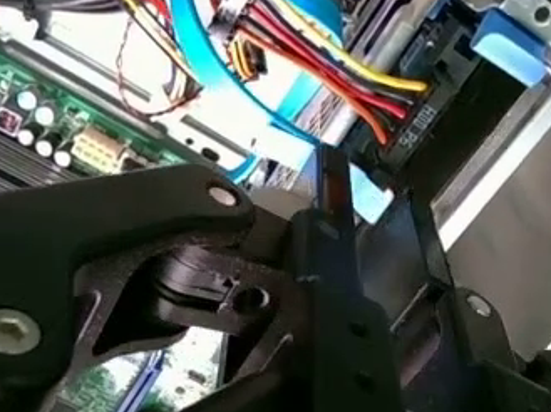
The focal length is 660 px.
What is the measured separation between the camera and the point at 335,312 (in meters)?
0.094

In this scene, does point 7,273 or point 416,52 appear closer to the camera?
point 7,273

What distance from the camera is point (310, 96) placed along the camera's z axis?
0.227 m

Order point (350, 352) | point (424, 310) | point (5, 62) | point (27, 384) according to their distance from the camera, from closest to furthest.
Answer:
1. point (27, 384)
2. point (350, 352)
3. point (424, 310)
4. point (5, 62)

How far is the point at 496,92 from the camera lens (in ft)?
0.508

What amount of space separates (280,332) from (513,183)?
214 mm

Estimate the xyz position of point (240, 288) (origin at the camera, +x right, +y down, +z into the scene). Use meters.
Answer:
(-0.006, 0.014, 0.109)

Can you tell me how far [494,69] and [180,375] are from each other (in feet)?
0.905

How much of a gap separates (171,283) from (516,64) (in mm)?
89

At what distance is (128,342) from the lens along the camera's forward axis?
0.333ft

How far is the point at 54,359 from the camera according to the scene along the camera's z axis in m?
0.069

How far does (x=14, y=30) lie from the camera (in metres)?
0.302

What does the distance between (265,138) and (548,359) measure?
0.265ft

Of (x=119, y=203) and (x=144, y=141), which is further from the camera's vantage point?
(x=144, y=141)

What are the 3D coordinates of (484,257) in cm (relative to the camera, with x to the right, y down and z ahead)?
(8.9, 2.2, 27.5)

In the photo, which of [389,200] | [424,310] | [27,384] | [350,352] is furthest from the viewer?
[389,200]

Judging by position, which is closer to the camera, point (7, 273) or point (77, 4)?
point (7, 273)

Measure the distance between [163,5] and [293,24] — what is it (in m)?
0.090

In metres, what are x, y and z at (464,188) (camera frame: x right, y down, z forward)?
(0.048, -0.004, 0.167)

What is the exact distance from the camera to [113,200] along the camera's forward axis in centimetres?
9.7

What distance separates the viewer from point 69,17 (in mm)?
302

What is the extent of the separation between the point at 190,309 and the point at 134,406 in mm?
299

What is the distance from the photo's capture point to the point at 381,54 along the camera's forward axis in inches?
6.28
